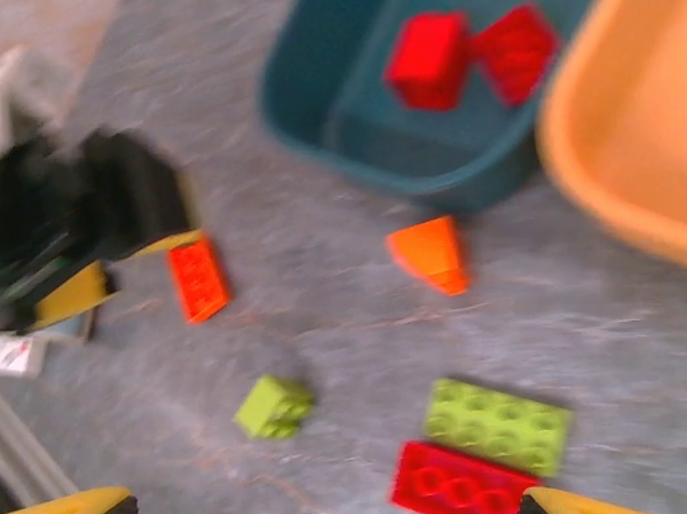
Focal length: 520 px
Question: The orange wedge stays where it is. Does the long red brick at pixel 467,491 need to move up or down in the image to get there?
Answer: up

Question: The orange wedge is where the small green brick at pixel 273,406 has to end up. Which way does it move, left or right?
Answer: right

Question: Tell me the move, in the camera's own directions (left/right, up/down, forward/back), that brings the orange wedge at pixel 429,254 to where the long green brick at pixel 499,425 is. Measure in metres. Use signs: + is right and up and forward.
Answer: +0.031, -0.084, -0.013

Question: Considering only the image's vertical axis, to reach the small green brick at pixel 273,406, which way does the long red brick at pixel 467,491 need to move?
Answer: up

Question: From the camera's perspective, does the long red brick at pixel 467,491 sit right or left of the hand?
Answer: right

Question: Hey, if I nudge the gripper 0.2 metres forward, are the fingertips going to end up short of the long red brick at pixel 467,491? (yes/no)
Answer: No.

